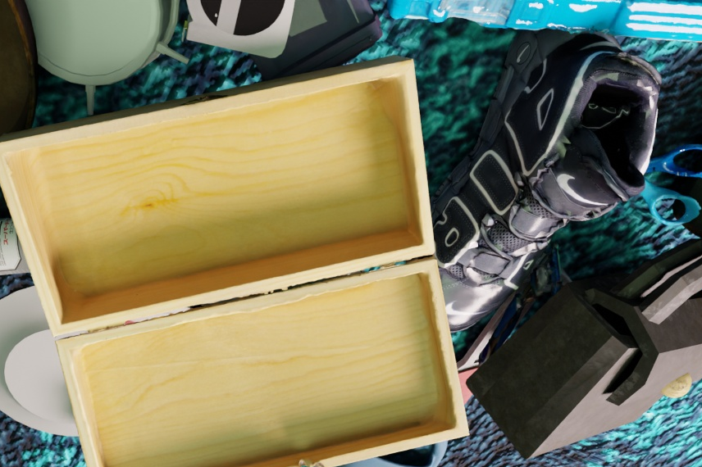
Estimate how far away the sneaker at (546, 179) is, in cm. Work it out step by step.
Edges: (609, 36), (462, 330)
Real span across the view ≈ 23.0 cm
Span in the image = sqrt((609 - 462)^2 + (330 - 36)^2) = 329 px
Focal length ≈ 750 px
Distance = focal length * real span / span in the image = 750 * 23.0 / 329 = 52.4 cm
